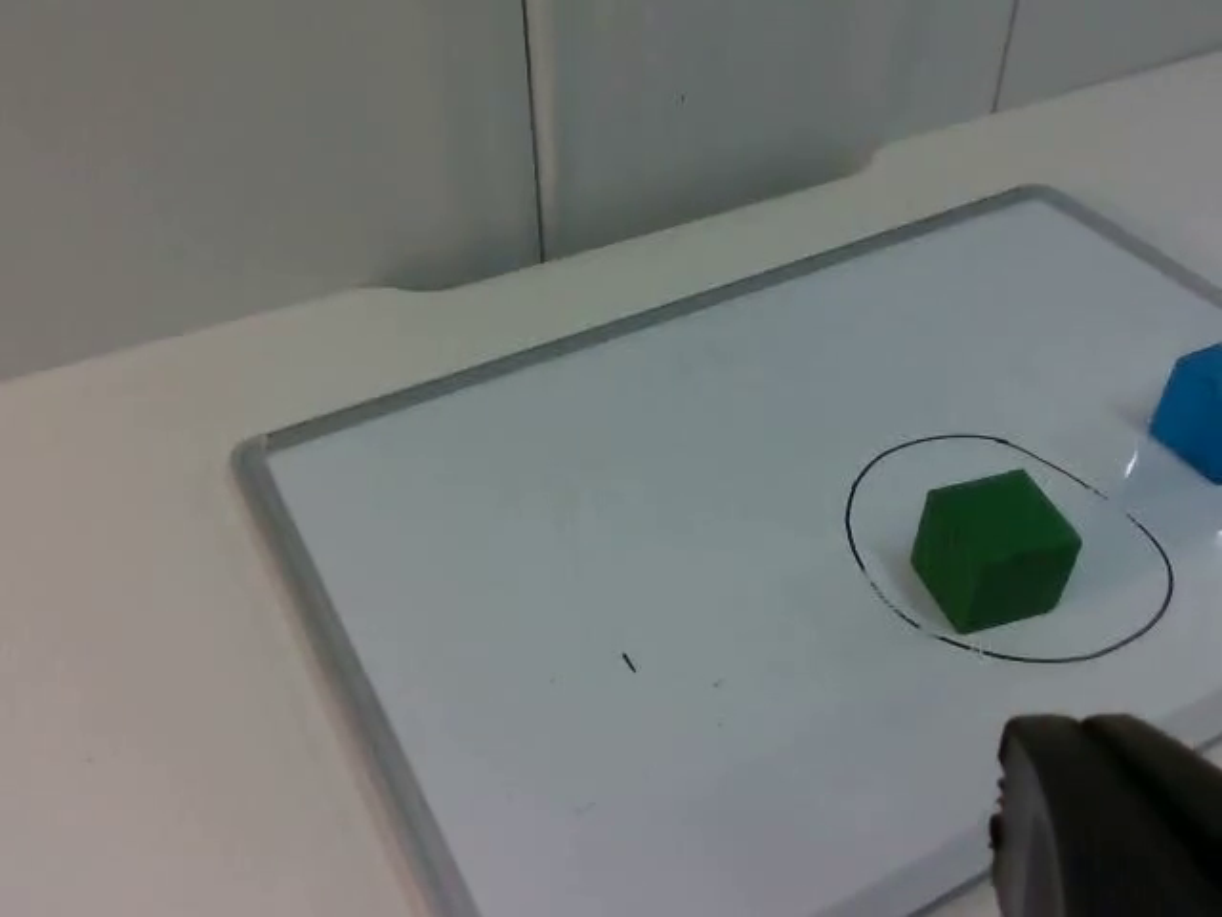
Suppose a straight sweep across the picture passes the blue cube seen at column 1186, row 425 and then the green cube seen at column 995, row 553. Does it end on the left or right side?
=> left
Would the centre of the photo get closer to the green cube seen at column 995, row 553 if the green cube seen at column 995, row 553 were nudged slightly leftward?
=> yes
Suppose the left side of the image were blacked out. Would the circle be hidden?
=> no
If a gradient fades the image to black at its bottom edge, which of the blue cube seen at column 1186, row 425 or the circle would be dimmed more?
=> the circle
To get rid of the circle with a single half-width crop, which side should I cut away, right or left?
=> right
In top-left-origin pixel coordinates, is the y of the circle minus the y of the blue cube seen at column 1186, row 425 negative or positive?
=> positive
